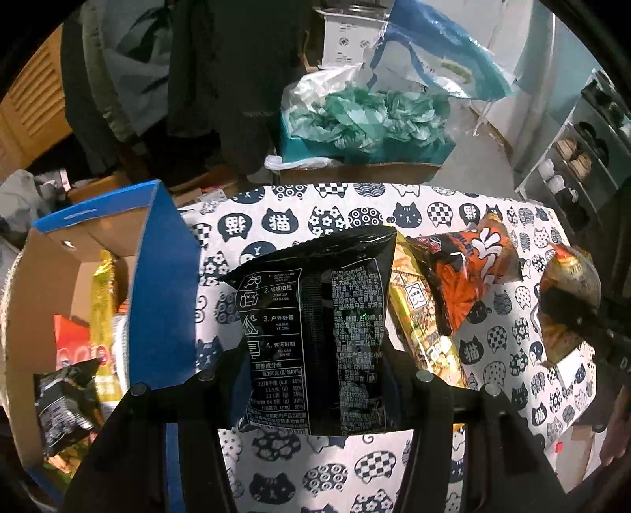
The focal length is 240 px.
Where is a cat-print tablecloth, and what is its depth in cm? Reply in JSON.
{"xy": [284, 223], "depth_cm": 25.7}
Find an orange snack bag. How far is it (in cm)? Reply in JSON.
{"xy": [469, 276], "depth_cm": 19.1}
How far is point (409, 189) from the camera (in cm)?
28.3
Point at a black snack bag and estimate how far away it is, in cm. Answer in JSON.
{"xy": [320, 300], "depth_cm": 9.5}
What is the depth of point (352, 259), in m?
0.10
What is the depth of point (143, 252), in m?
0.13
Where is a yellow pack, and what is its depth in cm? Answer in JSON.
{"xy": [426, 332], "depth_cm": 20.1}
